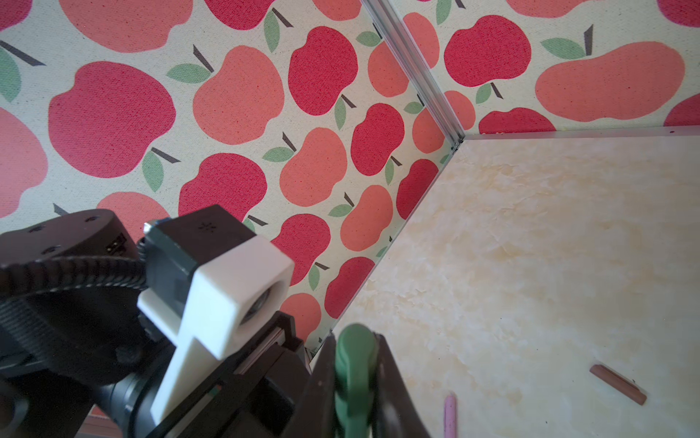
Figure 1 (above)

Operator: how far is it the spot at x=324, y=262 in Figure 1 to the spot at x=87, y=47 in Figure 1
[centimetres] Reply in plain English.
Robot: Between the spot at x=324, y=262 in Figure 1 and the spot at x=87, y=47 in Figure 1, the distance is 56.9 cm.
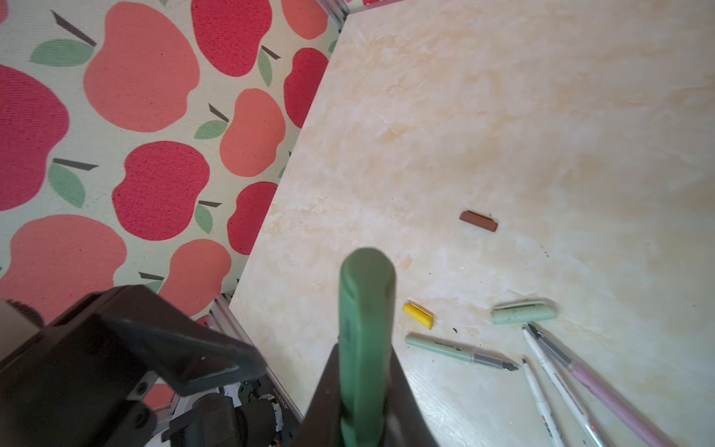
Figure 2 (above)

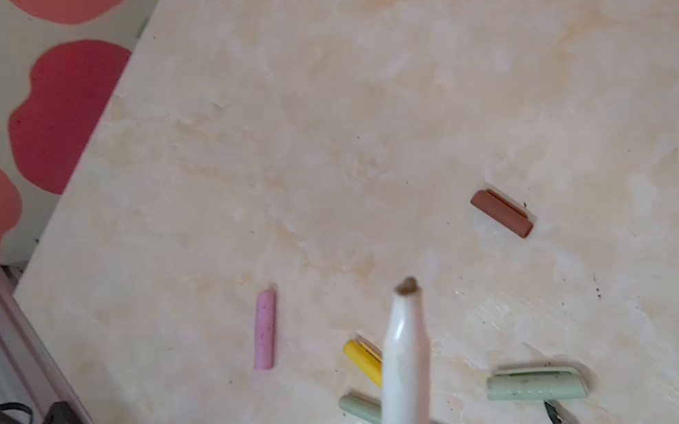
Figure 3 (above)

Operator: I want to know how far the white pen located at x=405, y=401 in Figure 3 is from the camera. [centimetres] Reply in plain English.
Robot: The white pen located at x=405, y=401 in Figure 3 sits 7.5 cm from the camera.
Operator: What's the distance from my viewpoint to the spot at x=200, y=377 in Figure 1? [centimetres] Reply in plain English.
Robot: The estimated depth of the spot at x=200, y=377 in Figure 1 from the camera is 11.5 cm.
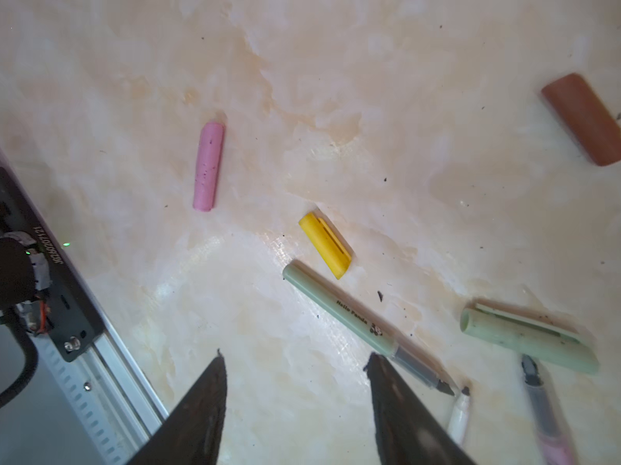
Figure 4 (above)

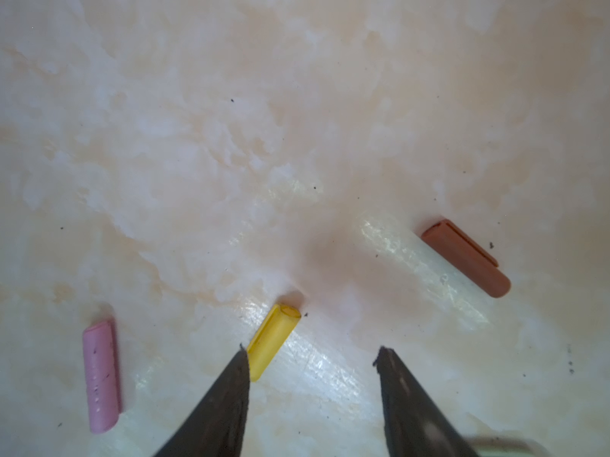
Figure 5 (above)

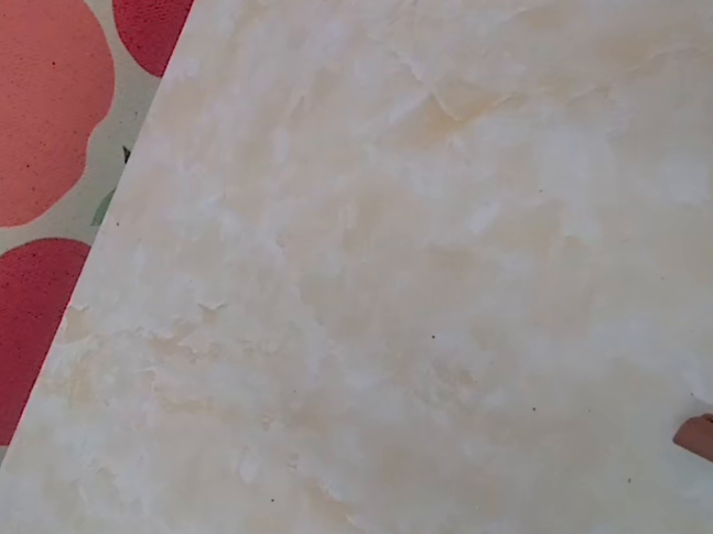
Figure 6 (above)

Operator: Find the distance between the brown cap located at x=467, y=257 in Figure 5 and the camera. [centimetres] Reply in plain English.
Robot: Along the camera's viewing axis, the brown cap located at x=467, y=257 in Figure 5 is 11.4 cm out.
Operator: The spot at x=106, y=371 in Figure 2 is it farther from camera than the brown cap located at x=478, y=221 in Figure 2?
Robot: no
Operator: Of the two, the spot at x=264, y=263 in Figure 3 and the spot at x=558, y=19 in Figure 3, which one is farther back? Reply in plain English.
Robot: Of the pair the spot at x=264, y=263 in Figure 3 and the spot at x=558, y=19 in Figure 3, the one farther out is the spot at x=264, y=263 in Figure 3.
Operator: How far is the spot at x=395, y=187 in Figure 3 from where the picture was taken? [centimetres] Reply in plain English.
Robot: The estimated depth of the spot at x=395, y=187 in Figure 3 from the camera is 34.3 cm.
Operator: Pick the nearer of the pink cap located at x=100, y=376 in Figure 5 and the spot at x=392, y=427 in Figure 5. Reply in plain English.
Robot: Between the pink cap located at x=100, y=376 in Figure 5 and the spot at x=392, y=427 in Figure 5, the lens is nearest to the spot at x=392, y=427 in Figure 5.
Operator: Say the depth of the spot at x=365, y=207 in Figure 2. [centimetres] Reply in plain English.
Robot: The camera is separated from the spot at x=365, y=207 in Figure 2 by 42.1 cm.
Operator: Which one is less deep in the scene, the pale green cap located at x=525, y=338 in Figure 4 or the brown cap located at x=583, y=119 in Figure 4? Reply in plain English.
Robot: Of the pale green cap located at x=525, y=338 in Figure 4 and the brown cap located at x=583, y=119 in Figure 4, the lower depth value goes to the brown cap.
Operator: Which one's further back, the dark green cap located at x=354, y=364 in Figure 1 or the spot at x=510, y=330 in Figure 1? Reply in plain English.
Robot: Seen from the camera, of the dark green cap located at x=354, y=364 in Figure 1 and the spot at x=510, y=330 in Figure 1 the further one is the spot at x=510, y=330 in Figure 1.
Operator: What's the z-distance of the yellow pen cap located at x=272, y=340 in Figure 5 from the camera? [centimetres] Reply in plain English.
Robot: The range from the camera to the yellow pen cap located at x=272, y=340 in Figure 5 is 13.1 cm.
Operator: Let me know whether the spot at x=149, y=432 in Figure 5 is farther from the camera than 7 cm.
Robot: yes
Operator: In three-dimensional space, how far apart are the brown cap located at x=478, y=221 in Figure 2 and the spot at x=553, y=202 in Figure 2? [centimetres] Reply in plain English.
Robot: The actual distance between the brown cap located at x=478, y=221 in Figure 2 and the spot at x=553, y=202 in Figure 2 is close to 7.6 cm.
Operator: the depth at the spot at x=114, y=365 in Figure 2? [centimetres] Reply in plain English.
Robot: The spot at x=114, y=365 in Figure 2 is at a depth of 12.3 cm.
